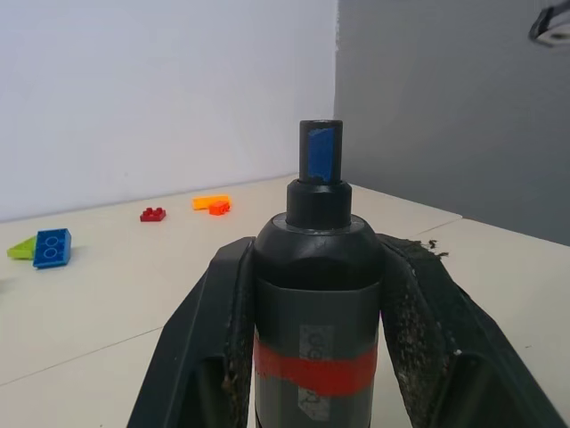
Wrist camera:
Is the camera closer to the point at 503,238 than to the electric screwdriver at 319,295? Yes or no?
no
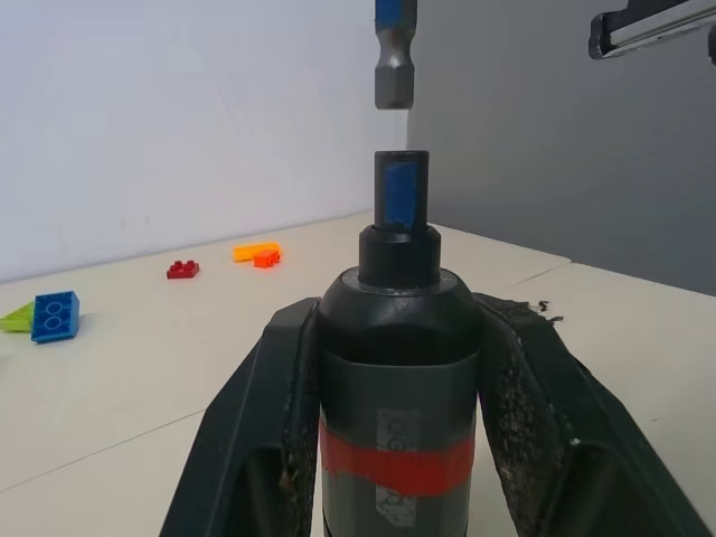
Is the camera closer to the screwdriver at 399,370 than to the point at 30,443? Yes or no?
yes
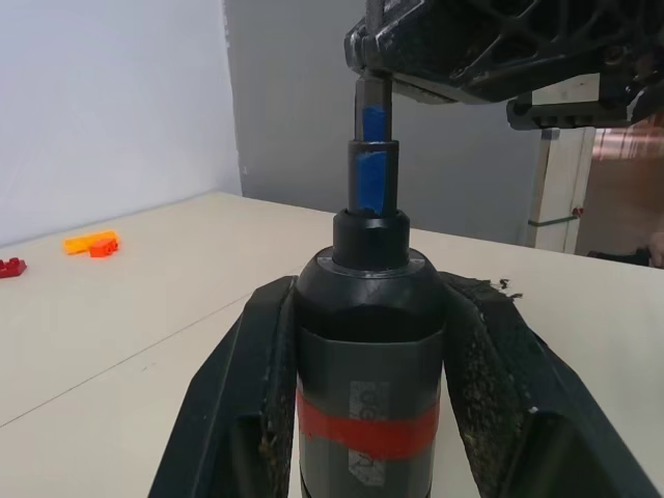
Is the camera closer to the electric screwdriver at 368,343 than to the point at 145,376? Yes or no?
yes
